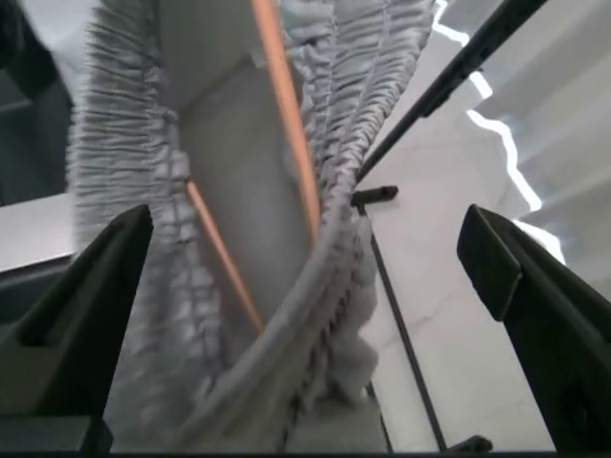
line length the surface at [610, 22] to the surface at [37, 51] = 4 feet
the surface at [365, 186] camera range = 4 feet
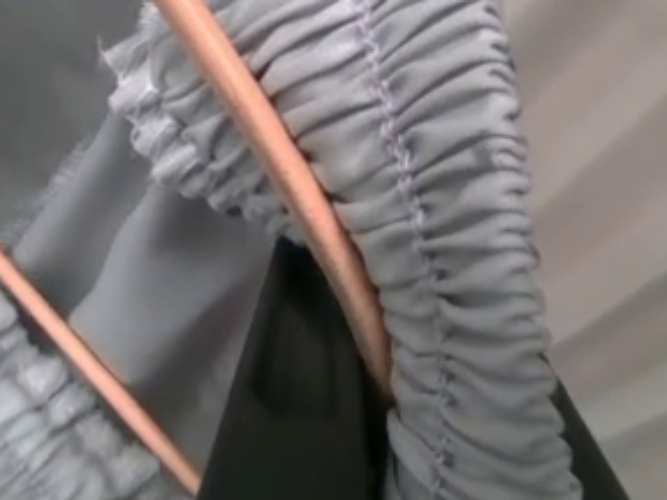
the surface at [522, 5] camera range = 4 feet
